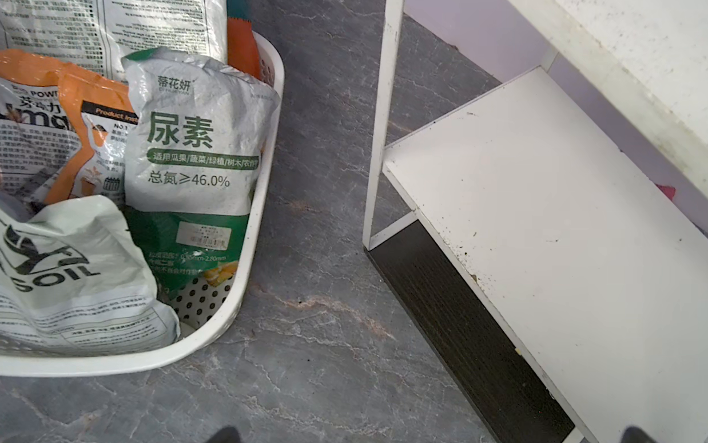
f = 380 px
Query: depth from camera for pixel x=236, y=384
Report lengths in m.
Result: 0.393 metres
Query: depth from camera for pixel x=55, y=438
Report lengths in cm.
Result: 37.6 centimetres
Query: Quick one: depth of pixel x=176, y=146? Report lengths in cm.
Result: 32.8 centimetres
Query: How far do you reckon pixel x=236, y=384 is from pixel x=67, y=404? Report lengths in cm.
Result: 13.7 centimetres
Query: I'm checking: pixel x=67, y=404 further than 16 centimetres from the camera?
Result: Yes
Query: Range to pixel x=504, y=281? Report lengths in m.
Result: 0.257 metres
